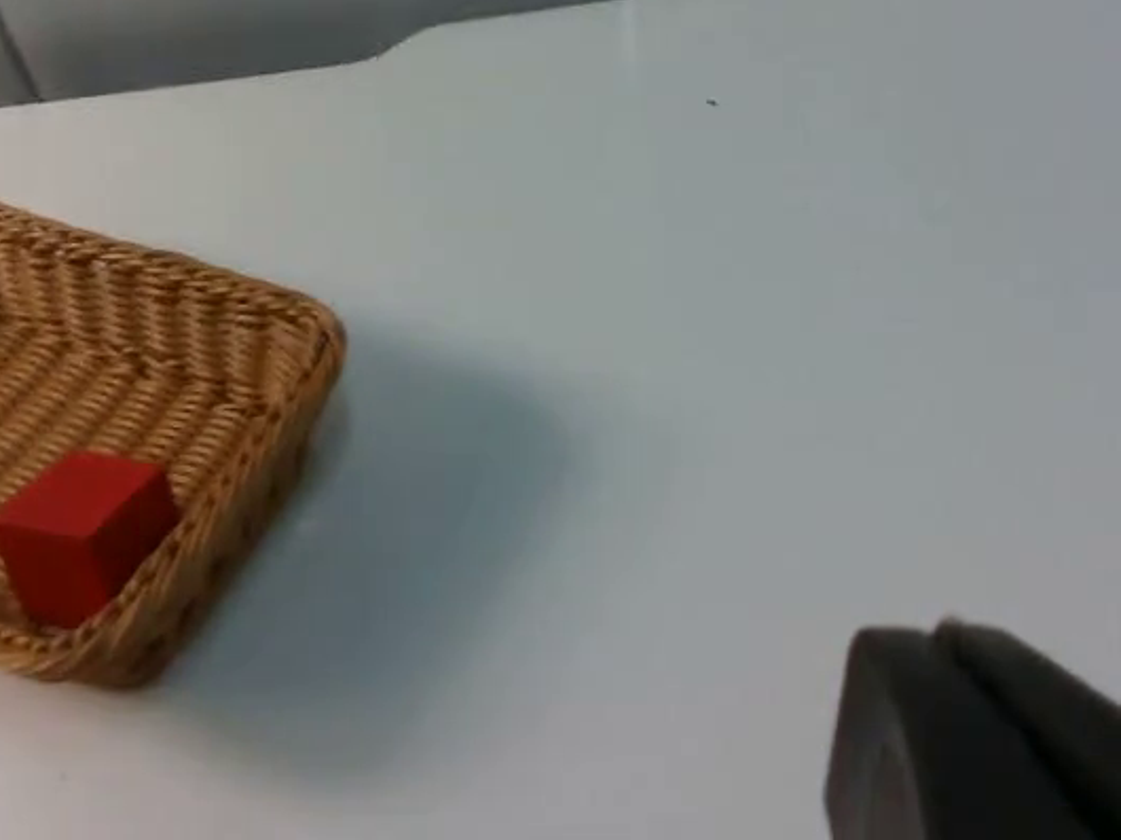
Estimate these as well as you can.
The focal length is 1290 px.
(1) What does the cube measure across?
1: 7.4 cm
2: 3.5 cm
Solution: 1
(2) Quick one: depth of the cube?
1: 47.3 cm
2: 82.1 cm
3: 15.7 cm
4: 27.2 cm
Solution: 1
